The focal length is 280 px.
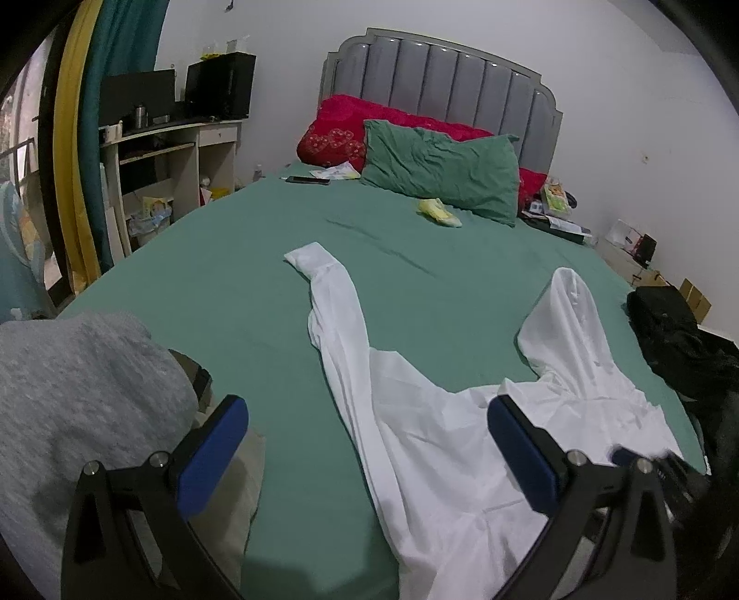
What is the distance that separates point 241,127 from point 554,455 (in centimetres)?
203.3

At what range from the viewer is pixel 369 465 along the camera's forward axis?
0.206 meters

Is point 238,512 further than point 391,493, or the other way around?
point 391,493

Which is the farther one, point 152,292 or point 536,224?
point 536,224

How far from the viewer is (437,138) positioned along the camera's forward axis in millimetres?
954

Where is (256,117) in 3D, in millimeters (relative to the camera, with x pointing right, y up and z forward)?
(-701, 1251, 1388)

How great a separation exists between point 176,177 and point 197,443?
174.7cm

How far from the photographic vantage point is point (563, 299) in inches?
13.57

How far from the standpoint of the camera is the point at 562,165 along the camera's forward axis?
1360 mm

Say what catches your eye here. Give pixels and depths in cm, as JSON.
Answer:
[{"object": "green pillow", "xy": [439, 170], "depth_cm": 92.1}, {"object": "bed", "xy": [259, 276], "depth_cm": 40.7}]

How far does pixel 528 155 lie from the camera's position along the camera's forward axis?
4.417 feet

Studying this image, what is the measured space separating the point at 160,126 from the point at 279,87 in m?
0.792

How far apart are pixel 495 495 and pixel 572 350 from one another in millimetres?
238

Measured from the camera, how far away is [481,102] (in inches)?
48.21

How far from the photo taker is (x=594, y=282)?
0.662 m

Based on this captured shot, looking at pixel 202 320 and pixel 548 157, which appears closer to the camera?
pixel 202 320

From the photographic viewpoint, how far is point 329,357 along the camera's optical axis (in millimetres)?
296

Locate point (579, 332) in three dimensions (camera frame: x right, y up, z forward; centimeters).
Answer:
(30.7, -2.7, 32.3)
